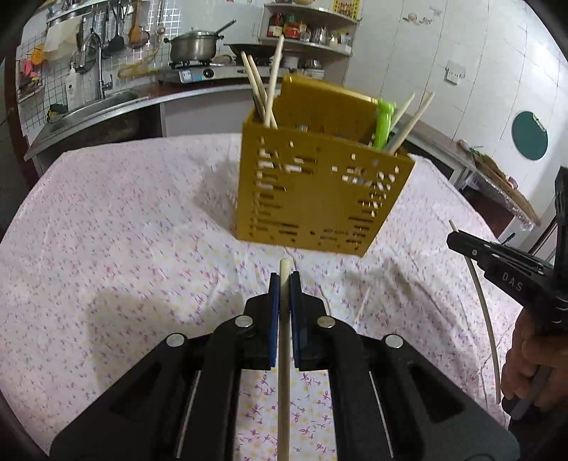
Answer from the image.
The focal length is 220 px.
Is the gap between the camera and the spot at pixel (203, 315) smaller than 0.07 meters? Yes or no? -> no
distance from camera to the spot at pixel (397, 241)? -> The camera is 0.276 meters from the spot at pixel (397, 241).
